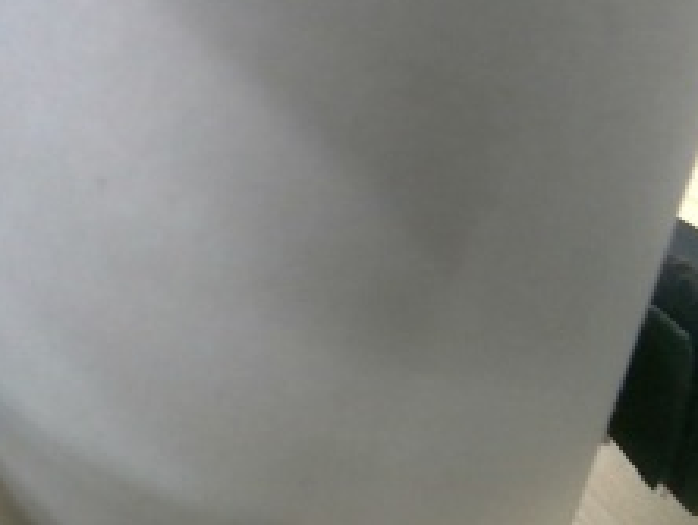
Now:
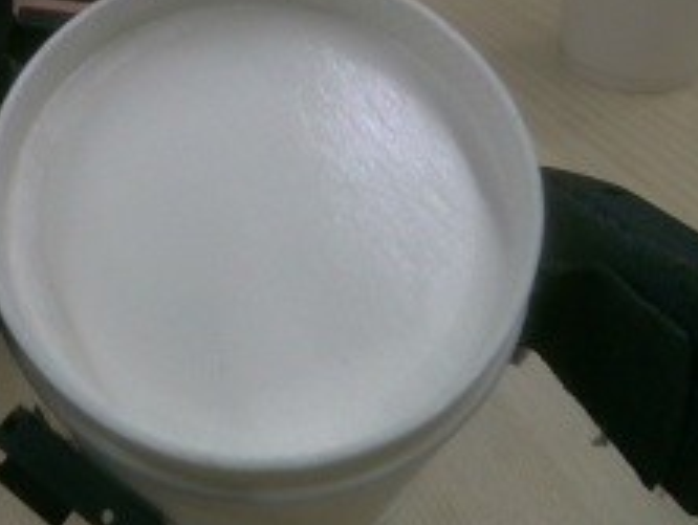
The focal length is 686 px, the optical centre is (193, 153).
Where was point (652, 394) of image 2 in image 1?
on the gripper
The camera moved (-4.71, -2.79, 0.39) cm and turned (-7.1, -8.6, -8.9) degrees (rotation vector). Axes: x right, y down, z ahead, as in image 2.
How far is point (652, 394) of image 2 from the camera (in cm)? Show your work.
Match in image 1: it moves with the camera, so can't triangulate
Depth ≈ 7.2 cm
